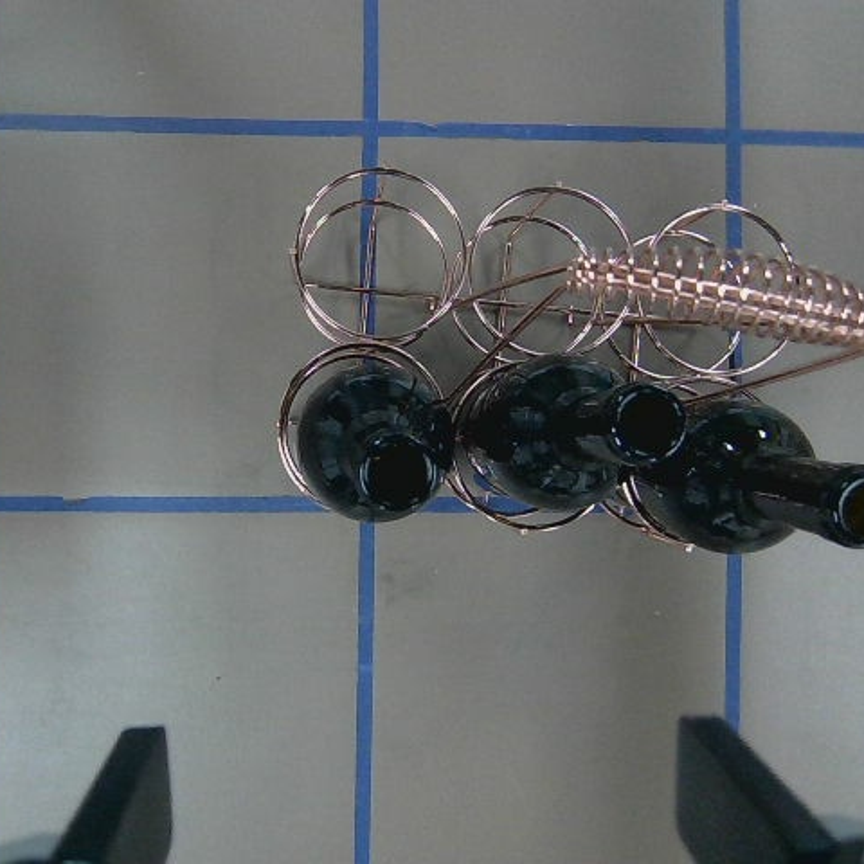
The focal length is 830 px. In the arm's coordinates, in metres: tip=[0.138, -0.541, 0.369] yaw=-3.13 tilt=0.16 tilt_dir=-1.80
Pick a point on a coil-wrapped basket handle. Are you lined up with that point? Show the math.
Coil-wrapped basket handle: at (729, 297)
Where the gripper would land: (355, 558)
Gap right in the picture ≈ 0.085 m
Gap up in the picture ≈ 0.094 m
Picture right, in the arm's axes = (cos(yaw), sin(yaw)) = (cos(-3.13), sin(-3.13)) = (-1.000, -0.012)
Picture up, in the arm's axes = (-sin(yaw), cos(yaw)) = (0.012, -1.000)
Move = gap right · picture right + gap up · picture up = 0.085 · (-1.000, -0.012) + 0.094 · (0.012, -1.000) = (-0.084, -0.095) m
New position = tip + move = (0.138, -0.541) + (-0.084, -0.095) = (0.054, -0.636) m
Length of the move = √((-0.084)² + (-0.095)²) = 0.127 m
Lined up (within 0.02 m)? 0.127 ≥ 0.02, so no
